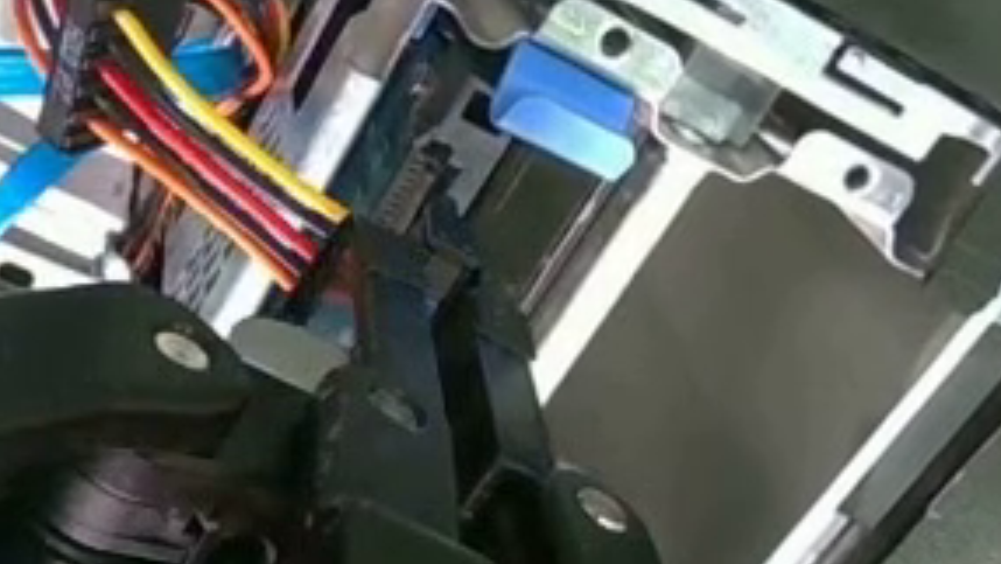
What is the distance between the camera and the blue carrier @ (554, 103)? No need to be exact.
16 cm
